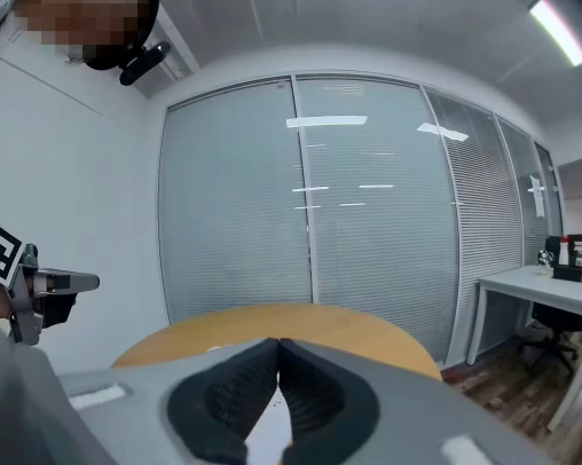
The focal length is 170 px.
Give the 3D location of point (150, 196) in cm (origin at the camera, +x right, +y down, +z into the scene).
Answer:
(-104.5, -29.8, 106.7)

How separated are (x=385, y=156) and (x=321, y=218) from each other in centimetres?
62.7

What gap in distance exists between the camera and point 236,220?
106.1cm

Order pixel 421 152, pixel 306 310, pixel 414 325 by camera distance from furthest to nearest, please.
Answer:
1. pixel 421 152
2. pixel 414 325
3. pixel 306 310

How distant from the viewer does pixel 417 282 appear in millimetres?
991

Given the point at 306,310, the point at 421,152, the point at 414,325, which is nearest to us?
the point at 306,310

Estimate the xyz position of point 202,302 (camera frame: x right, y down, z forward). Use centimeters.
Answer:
(-60.6, 47.4, 102.5)

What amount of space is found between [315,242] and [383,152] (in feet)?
2.52

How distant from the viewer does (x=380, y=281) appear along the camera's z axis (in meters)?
1.00

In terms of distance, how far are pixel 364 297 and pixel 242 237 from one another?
0.86 meters

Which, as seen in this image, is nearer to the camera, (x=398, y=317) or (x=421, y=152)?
(x=398, y=317)

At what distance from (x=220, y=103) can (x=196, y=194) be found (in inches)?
29.93

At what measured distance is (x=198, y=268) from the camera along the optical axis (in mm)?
1044

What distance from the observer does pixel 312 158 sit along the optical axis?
107.7cm

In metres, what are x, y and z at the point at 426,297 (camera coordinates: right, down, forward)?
(0.951, 0.422, 0.979)

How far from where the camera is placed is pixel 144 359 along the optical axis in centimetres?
34.9

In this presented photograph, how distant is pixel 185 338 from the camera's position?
518 millimetres

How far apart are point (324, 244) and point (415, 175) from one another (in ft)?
2.65

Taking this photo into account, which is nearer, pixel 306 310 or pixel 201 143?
pixel 306 310

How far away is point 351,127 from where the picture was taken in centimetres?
108.8

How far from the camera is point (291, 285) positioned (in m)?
1.02

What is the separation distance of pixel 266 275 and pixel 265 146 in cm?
84.6

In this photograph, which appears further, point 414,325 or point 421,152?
point 421,152
